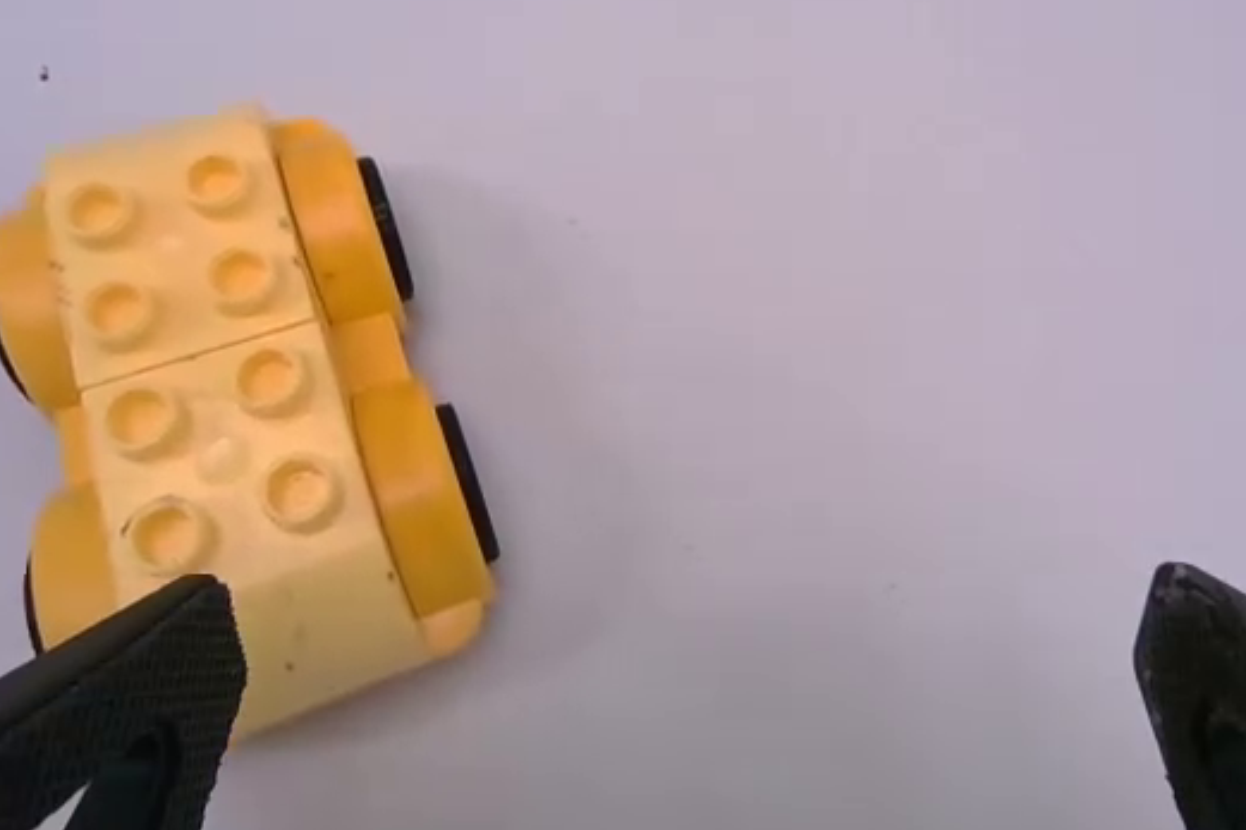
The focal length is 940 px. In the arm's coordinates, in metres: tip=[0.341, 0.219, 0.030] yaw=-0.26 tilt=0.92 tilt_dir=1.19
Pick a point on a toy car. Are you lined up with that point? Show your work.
Toy car: pixel (412, 470)
Where the gripper would land if lowered straight down: (620, 669)
Error right in the image ~ -0.034 m
Error up in the image ~ 0.023 m
Image right, in the arm's axes = (cos(yaw), sin(yaw)) = (cos(-0.26), sin(-0.26)) = (0.966, -0.257)
Image up, in the arm's axes = (-sin(yaw), cos(yaw)) = (0.257, 0.966)
Move = error right * image right + error up * image up = -0.034 * (0.966, -0.257) + 0.023 * (0.257, 0.966) = (-0.027, 0.031) m
Goal = tip + move = (0.341, 0.219) + (-0.027, 0.031) = (0.314, 0.250) m
Length of the move = sqrt((-0.027)**2 + 0.031**2) = 0.041 m
Lined up (within 0.02 m)? 0.041 >= 0.02, so no
